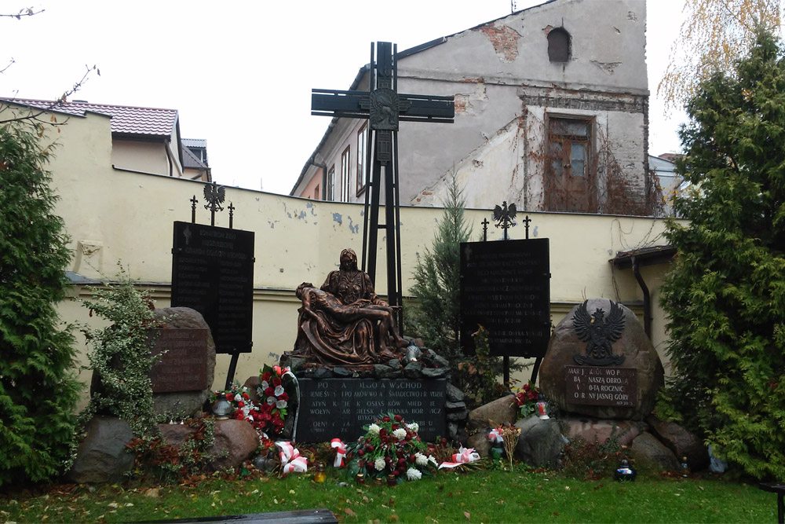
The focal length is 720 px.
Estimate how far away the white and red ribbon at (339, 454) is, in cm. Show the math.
Opposite edges: (337, 438), (341, 467)
Physical size: about 32.5 cm
Size in pixels = sqrt((341 - 337)^2 + (467 - 438)^2) = 29 px
Depth = focal length * physical size / size in pixels = 720 * 32.5 / 29 = 806.9 cm
